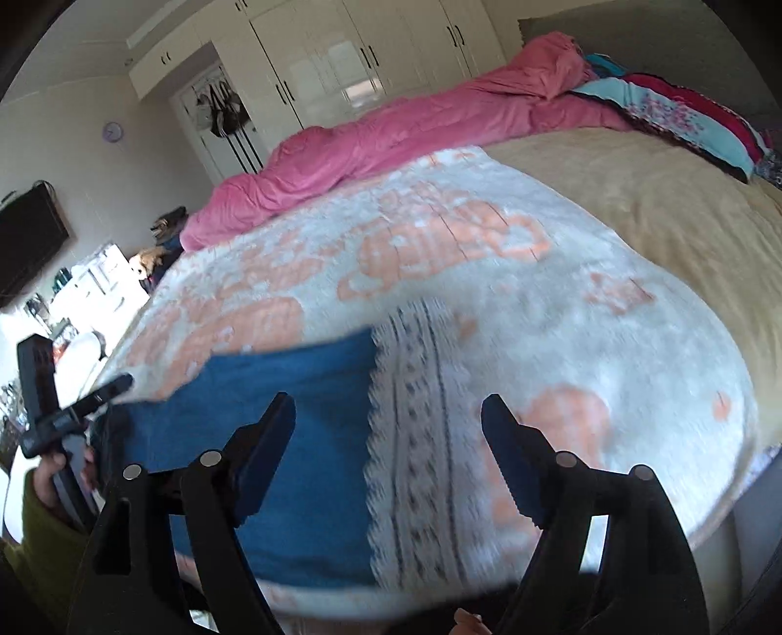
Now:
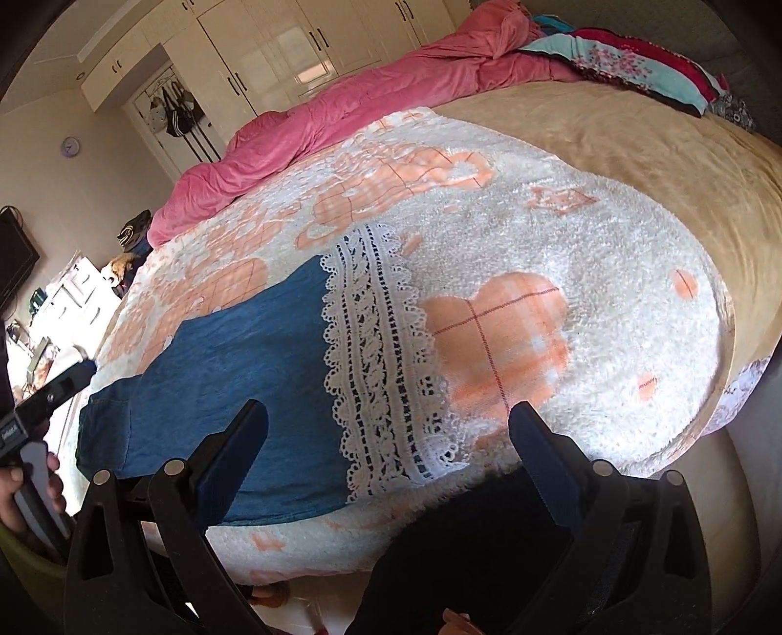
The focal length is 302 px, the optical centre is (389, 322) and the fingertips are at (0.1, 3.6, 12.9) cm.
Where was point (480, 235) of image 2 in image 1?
[536, 331]
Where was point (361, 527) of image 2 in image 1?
[381, 603]
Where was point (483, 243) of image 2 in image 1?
[539, 343]
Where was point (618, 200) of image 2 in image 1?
[675, 302]
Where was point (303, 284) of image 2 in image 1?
[347, 353]
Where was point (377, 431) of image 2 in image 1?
[415, 533]
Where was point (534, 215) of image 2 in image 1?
[593, 312]
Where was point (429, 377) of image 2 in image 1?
[477, 495]
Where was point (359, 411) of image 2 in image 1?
[398, 510]
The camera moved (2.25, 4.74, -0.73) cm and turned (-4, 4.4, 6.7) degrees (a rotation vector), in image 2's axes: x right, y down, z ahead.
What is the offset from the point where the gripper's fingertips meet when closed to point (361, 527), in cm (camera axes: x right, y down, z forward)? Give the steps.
Match in image 1: (381, 603)
Lens distortion: too large to triangulate
Estimated depth: about 14.0 cm
Right of the camera: about -1.6 cm
Down from the camera: about 11.5 cm
From the fingertips = (right, down, depth) - fingertips = (-1.6, 11.5, 14.0) - (0.1, 3.6, 12.9) = (-1.7, 7.9, 1.1) cm
If I closed now, would that point be between the fingertips? no
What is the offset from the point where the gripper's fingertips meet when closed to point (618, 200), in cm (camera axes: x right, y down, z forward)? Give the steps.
Match in image 1: (675, 302)
Lens distortion: too large to triangulate
Estimated depth: about 18.0 cm
Right of the camera: about 19.0 cm
Down from the camera: about -10.1 cm
From the fingertips = (right, down, depth) - fingertips = (19.0, -10.1, 18.0) - (0.1, 3.6, 12.9) = (18.9, -13.7, 5.1) cm
If I closed now, would that point be between the fingertips? no
